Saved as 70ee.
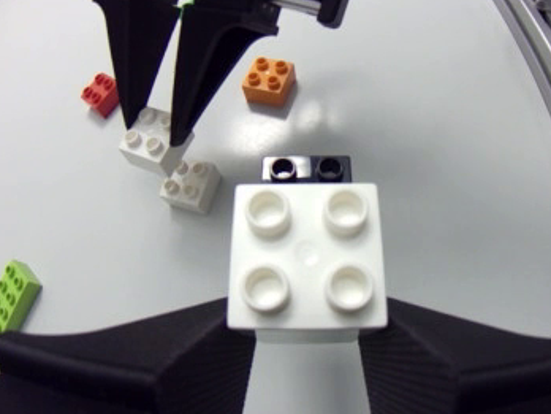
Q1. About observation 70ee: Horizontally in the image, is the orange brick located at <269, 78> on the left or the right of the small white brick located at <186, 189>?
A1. right

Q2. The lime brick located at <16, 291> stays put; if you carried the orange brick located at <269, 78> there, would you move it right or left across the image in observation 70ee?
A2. left

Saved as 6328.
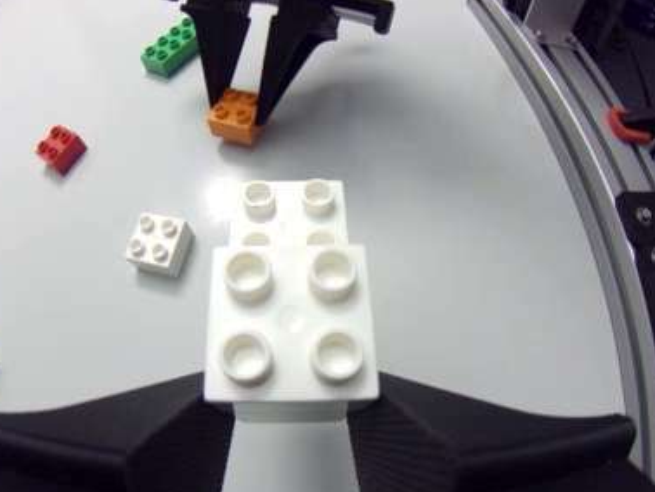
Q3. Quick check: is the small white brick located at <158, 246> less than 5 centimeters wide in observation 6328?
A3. yes

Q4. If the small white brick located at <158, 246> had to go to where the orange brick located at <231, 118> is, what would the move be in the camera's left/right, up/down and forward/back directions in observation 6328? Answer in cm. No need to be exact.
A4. right by 4 centimeters / up by 9 centimeters / forward by 2 centimeters

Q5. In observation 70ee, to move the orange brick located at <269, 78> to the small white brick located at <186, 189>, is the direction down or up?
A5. down

